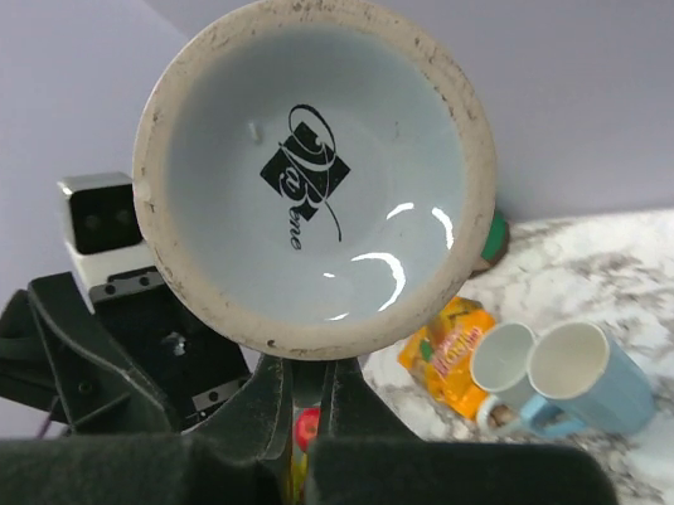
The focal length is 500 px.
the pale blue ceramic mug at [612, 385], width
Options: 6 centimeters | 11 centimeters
11 centimeters
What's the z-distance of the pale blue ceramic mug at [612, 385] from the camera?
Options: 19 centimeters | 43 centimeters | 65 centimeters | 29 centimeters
43 centimeters
